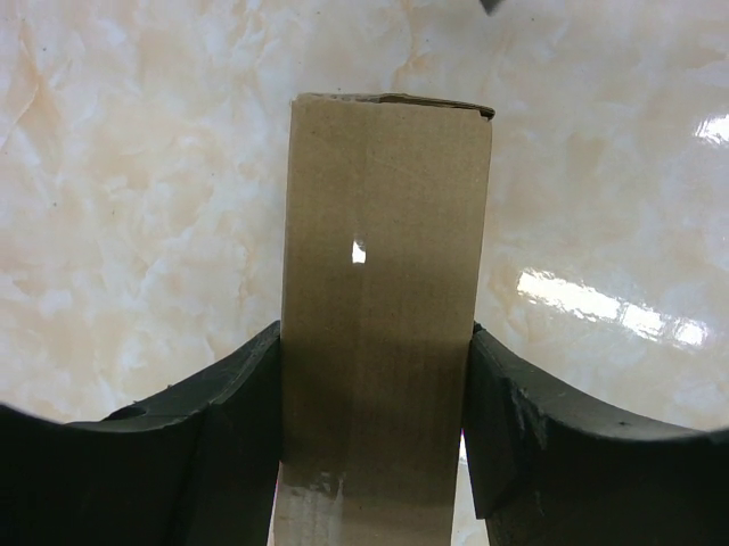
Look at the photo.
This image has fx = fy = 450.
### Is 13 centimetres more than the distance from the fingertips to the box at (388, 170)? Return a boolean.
True

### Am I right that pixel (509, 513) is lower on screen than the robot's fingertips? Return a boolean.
True

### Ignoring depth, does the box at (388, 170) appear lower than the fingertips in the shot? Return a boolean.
False

